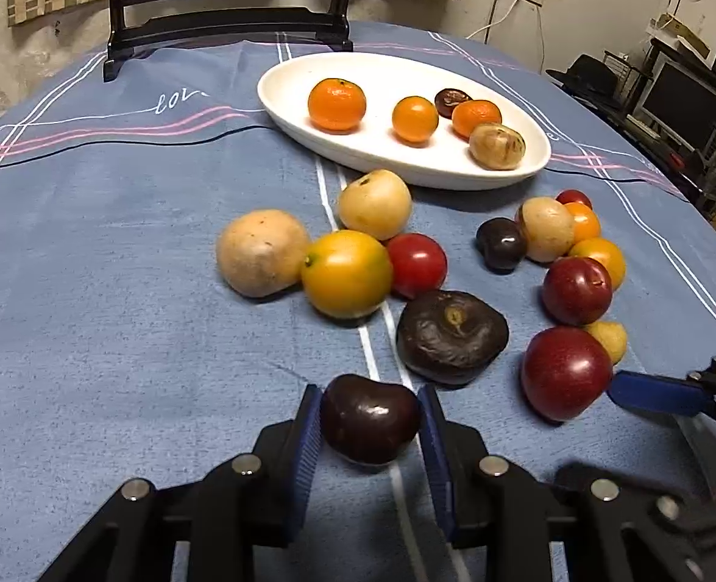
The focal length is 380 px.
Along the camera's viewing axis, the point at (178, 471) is 4.4 in out.
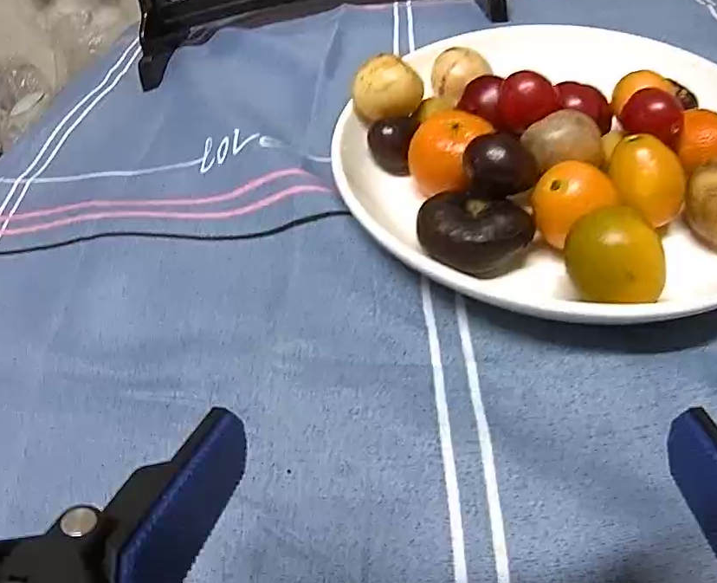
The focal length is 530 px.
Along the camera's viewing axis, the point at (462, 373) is 7.8 in out.
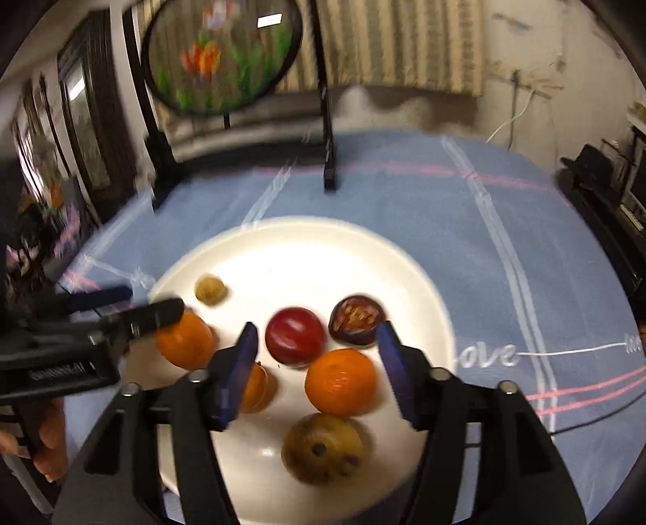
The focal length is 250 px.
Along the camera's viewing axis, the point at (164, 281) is 8.2 in out.
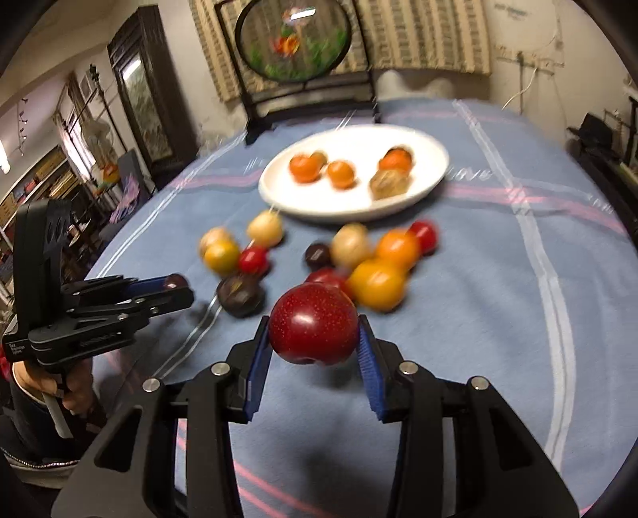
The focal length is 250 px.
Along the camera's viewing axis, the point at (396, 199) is 8.6 in out.
